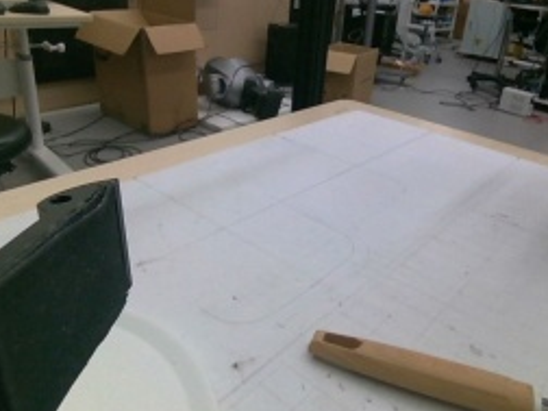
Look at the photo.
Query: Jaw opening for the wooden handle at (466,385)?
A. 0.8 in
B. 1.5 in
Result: A.
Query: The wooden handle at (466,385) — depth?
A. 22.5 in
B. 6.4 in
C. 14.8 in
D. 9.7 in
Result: D.
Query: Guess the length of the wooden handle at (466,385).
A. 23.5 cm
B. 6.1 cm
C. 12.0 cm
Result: C.
